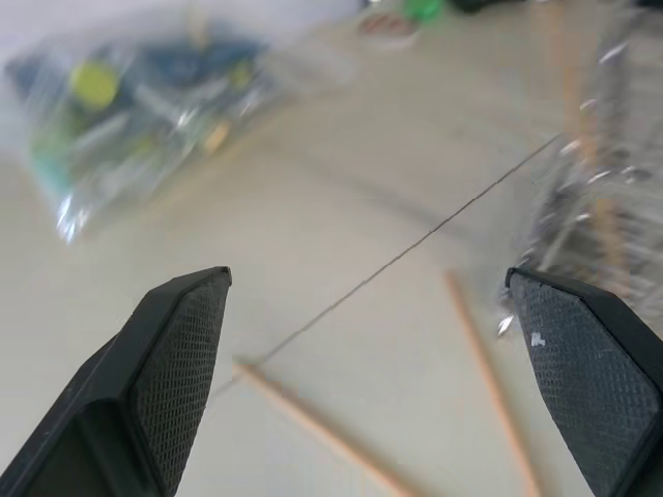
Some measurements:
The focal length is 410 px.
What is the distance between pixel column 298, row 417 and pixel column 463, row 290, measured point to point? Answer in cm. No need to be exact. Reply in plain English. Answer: Taking depth into account, pixel column 298, row 417 and pixel column 463, row 290 are 15 cm apart.
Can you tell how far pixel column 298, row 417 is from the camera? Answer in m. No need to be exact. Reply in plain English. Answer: Pixel column 298, row 417 is at a depth of 0.25 m.
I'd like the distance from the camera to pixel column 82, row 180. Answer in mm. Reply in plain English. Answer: In this image, the depth of pixel column 82, row 180 is roughly 338 mm.
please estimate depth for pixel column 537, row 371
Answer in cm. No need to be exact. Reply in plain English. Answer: From where the picture was taken, pixel column 537, row 371 is about 9 cm away.
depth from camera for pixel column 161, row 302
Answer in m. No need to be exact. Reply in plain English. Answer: Relative to the camera, pixel column 161, row 302 sits at a depth of 0.07 m.
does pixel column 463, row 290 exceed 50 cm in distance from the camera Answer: No.
